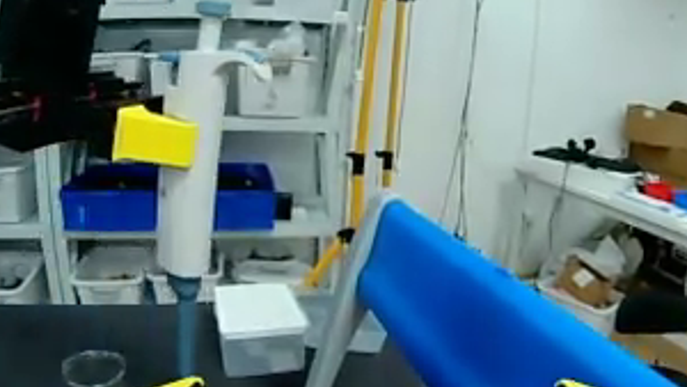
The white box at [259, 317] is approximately 10.3 centimeters in width.
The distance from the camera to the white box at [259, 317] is 56.4 centimeters.
